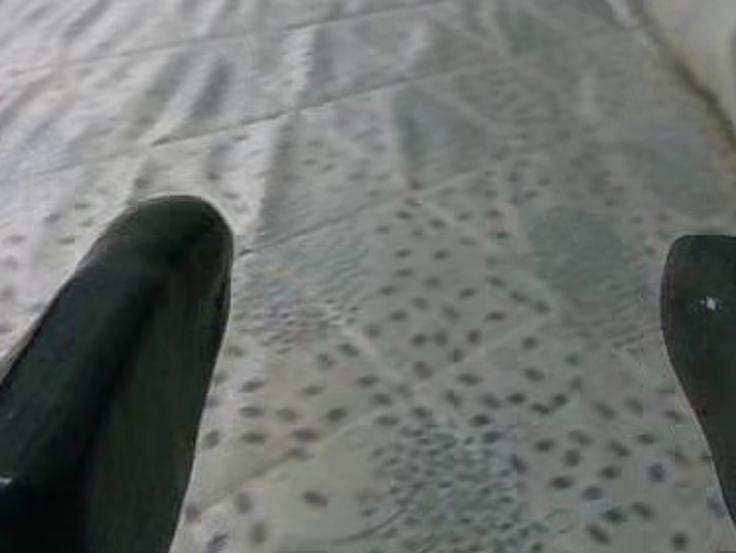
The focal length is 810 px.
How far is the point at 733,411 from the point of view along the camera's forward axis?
86 mm

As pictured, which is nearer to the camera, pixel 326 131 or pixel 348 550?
pixel 348 550

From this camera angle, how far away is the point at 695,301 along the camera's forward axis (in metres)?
0.095

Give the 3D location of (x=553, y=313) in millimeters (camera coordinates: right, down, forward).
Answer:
(88, 17, 382)

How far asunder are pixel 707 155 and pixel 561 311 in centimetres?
22.4

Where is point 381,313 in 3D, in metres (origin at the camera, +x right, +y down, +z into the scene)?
(0.007, 0.015, 0.363)

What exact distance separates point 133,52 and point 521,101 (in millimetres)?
259

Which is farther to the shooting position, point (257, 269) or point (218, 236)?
point (257, 269)

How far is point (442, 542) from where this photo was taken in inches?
11.13

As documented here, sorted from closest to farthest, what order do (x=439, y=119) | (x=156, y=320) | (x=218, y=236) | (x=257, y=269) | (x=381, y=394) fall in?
(x=156, y=320) < (x=218, y=236) < (x=381, y=394) < (x=257, y=269) < (x=439, y=119)

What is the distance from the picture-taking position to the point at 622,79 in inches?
23.79

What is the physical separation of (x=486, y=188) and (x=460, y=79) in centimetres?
13.5

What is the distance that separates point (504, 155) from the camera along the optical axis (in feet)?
1.595

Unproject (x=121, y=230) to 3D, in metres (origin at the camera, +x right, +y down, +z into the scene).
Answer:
(-0.028, -0.005, 0.093)

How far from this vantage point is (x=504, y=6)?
0.677 metres

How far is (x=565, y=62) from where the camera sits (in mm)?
610

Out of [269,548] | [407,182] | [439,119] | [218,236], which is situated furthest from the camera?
[439,119]

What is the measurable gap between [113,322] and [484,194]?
39.0 cm

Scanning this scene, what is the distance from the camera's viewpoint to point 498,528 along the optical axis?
0.290 metres

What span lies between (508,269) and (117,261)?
13.10 inches

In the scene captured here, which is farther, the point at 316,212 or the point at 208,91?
the point at 208,91

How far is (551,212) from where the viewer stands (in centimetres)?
44.7

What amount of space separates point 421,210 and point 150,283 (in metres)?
0.354
